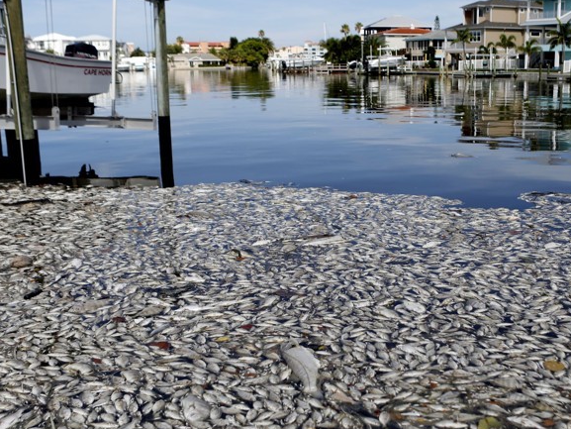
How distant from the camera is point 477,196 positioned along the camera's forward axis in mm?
15536

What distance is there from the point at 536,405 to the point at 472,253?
5019mm

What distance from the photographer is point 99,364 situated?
23.7ft

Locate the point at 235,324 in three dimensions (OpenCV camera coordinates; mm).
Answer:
(-634, 1425, 8162)

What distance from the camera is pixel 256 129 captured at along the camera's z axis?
111ft

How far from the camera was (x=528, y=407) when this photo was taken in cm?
585

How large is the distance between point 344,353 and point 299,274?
2.80m

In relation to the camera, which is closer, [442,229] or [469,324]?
[469,324]

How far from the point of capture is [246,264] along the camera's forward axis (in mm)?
10612

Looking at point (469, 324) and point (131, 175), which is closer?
point (469, 324)

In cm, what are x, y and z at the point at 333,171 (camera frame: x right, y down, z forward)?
(162, -140, 2026)

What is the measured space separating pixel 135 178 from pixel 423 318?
45.7 feet

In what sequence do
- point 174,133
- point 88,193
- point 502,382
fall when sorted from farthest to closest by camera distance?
point 174,133 > point 88,193 > point 502,382

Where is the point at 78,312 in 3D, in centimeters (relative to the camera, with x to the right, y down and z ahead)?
(-276, 132, 876)

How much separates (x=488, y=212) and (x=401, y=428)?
29.4 feet

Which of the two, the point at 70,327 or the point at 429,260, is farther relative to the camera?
the point at 429,260

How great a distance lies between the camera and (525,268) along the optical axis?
9706 millimetres

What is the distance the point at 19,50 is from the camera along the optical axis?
18.1m

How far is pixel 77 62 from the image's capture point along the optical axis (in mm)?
22765

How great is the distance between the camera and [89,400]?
6.46m

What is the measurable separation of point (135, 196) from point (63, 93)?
7723mm

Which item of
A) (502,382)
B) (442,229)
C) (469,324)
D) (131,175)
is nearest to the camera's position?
(502,382)

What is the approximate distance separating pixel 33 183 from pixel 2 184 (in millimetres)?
791
